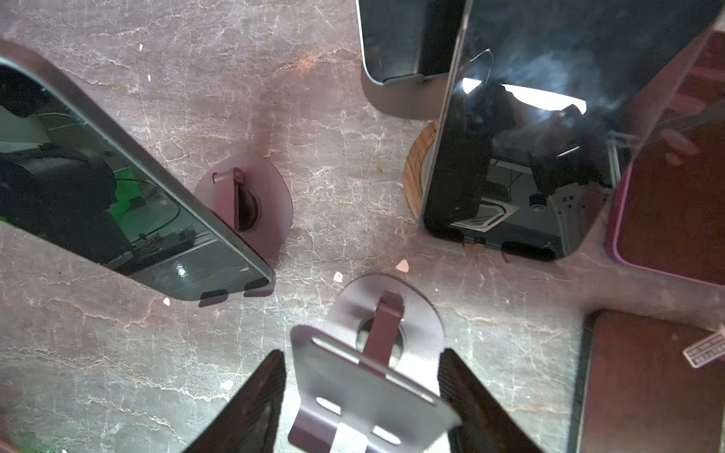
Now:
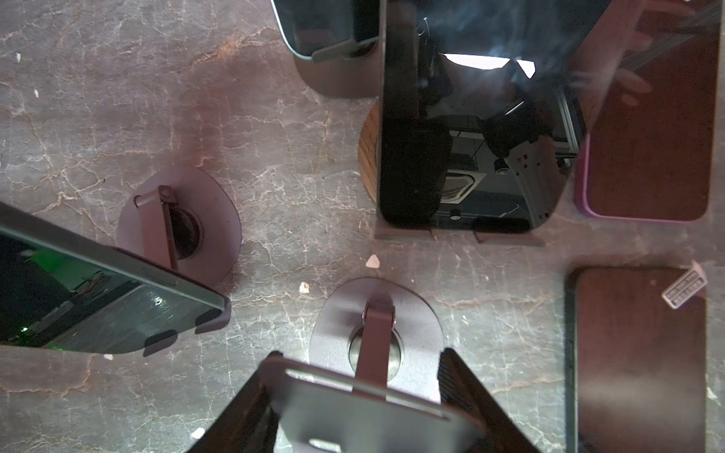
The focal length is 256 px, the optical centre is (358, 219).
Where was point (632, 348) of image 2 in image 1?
[645, 397]
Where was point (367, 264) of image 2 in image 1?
[397, 267]
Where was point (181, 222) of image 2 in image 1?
[245, 200]
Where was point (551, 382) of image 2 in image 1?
[557, 413]
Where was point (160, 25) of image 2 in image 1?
[254, 35]
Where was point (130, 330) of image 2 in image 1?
[192, 281]
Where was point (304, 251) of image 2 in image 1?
[343, 244]
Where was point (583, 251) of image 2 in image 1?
[607, 294]
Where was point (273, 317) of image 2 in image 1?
[307, 297]
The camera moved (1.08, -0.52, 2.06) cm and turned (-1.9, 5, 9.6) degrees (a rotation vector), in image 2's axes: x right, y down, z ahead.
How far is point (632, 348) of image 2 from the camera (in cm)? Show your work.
Match in image 1: (645, 397)
Lens distortion: small, but non-square pixels can throw off triangulation
Depth ≈ 14.9 cm
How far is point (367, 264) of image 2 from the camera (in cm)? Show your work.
Match in image 1: (397, 267)
Lens distortion: small
Corrected for the turn = (397, 267) rotated by (1.9, -5, -9.6) degrees = (381, 253)
Shift in x = 381 - 367 = 14 px
Pixels from centre = 381 - 358 = 23 px
Depth = (focal length × move right - pixels from centre × move ahead) / shift = (256 × 1.08 - 23 × 2.06) / 14 = (276.48 - 47.38) / 14 = 229.1 / 14 = 16.4 cm
